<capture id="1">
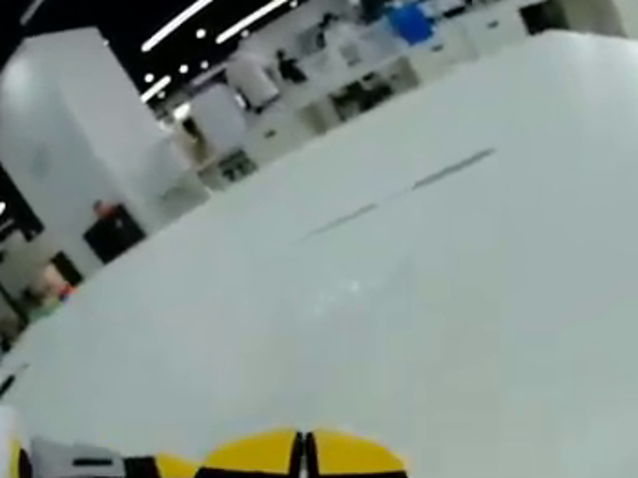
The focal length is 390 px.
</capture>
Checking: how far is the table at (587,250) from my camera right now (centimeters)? 24.0 centimeters
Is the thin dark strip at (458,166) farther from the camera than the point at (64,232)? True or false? false
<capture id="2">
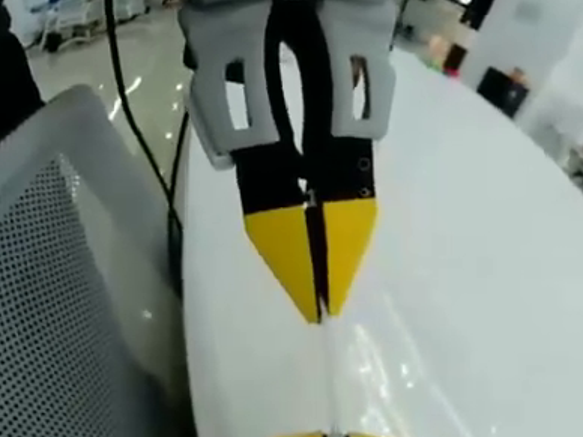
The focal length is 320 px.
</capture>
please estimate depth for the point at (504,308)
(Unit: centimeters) 29.1 centimeters
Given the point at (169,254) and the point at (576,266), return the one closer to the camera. the point at (169,254)
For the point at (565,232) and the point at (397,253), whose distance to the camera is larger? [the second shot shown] the point at (565,232)
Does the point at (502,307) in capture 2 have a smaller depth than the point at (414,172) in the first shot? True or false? true
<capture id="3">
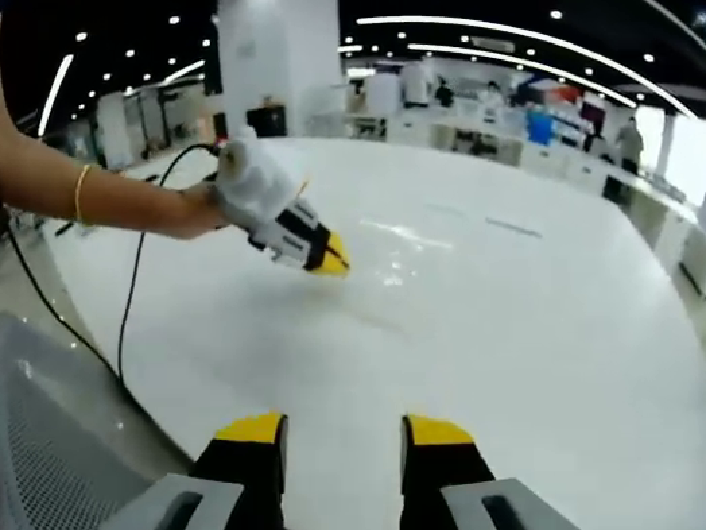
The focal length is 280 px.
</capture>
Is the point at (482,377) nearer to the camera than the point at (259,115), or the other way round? the point at (482,377)
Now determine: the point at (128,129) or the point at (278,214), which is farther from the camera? the point at (128,129)
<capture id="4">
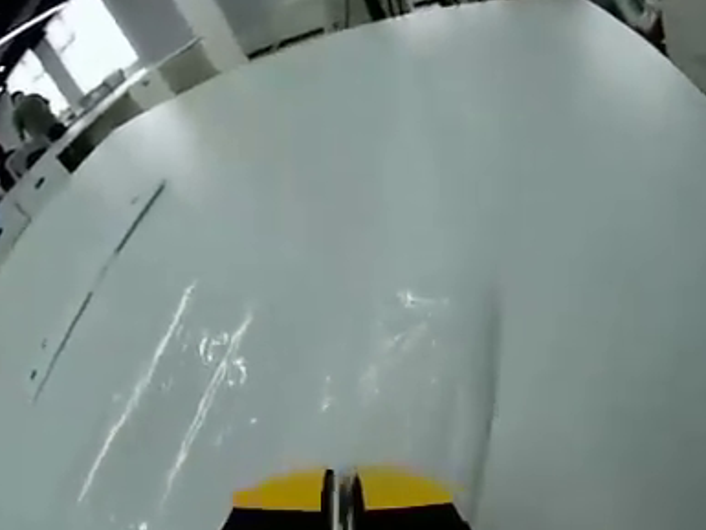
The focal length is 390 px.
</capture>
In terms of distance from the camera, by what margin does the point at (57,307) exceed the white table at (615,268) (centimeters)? 17.5 centimeters
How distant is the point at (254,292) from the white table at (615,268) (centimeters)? 20.0 centimeters
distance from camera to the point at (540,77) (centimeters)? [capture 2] 168.1 centimeters
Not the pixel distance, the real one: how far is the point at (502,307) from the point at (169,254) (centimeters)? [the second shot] 35.3 centimeters
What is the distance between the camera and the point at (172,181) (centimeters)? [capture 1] 252.8 centimeters
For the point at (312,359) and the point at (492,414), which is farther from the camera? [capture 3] the point at (312,359)
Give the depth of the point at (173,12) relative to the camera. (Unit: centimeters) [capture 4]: 311.5 centimeters
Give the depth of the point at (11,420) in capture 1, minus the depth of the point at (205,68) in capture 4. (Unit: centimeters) -338.9 centimeters
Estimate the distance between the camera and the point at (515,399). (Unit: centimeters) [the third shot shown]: 22.0 centimeters
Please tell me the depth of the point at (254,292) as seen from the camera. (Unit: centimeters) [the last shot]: 23.0 centimeters
